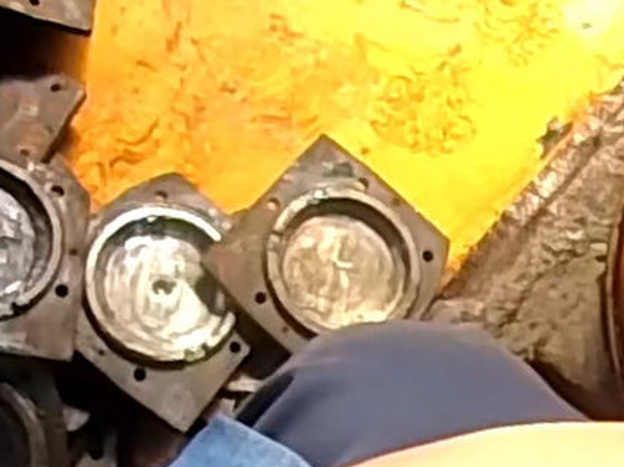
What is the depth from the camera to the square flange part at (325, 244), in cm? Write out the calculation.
Edge pixels: (273, 183), (420, 316)
Physical span parallel to the image plane ≈ 15.4 cm
Span in pixels = √((420 − 273)² + (316 − 183)²) = 198 px
Focal length ≈ 1120 px
Distance from the camera = focal length × physical span / span in pixels = 1120 × 15.4 / 198 = 87.1 cm
